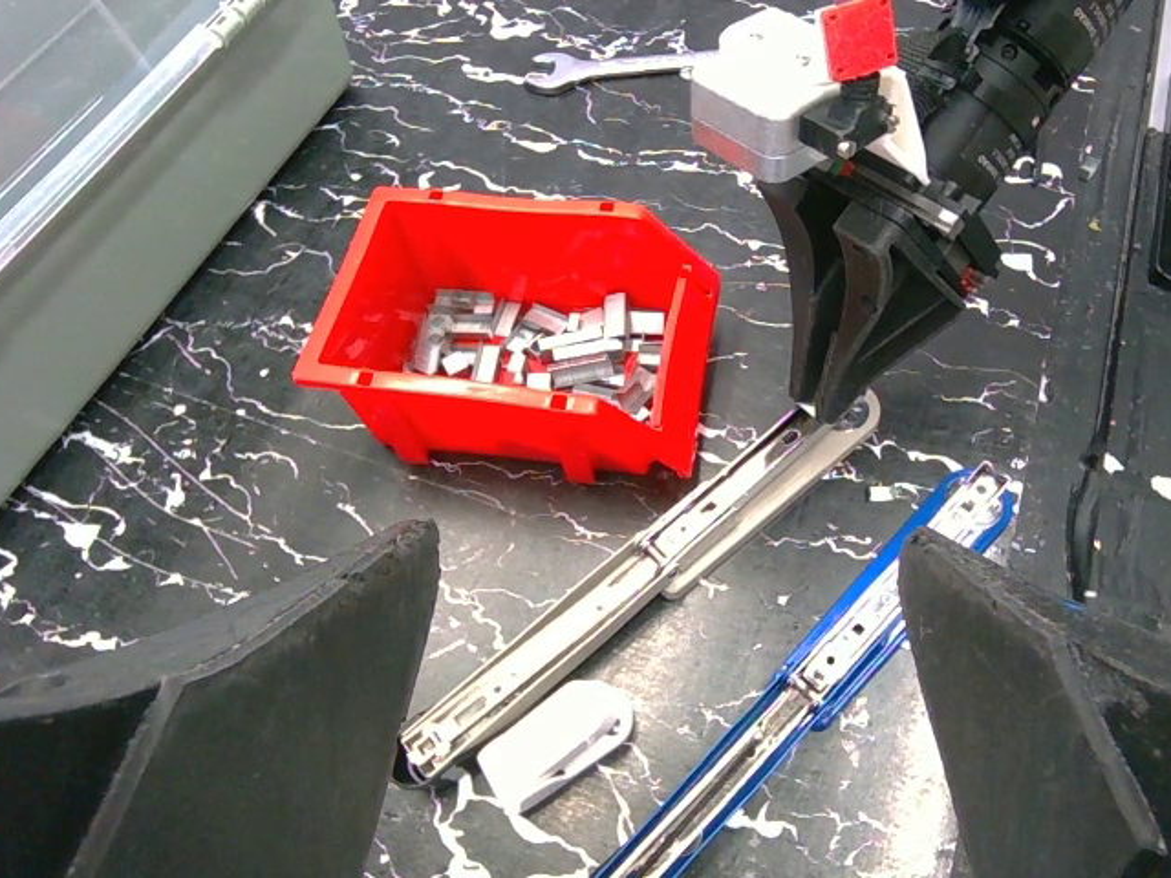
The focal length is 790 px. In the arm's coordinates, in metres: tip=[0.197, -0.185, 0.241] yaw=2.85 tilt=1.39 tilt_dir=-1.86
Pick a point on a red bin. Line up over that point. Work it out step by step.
Red bin: at (553, 255)
Where the gripper would land: (688, 739)
Offset right in the picture ~ -0.069 m
Offset up in the picture ~ 0.237 m
Picture right, in the arm's axes = (cos(yaw), sin(yaw)) = (cos(2.85), sin(2.85)) = (-0.958, 0.287)
Picture up, in the arm's axes = (-sin(yaw), cos(yaw)) = (-0.287, -0.958)
Move = offset right * picture right + offset up * picture up = -0.069 * (-0.958, 0.287) + 0.237 * (-0.287, -0.958) = (-0.002, -0.247) m
Goal = tip + move = (0.197, -0.185) + (-0.002, -0.247) = (0.195, -0.432) m
Distance to move = sqrt((-0.002)**2 + (-0.247)**2) = 0.247 m
Already lined up (within 0.02 m)? 0.247 >= 0.02, so no
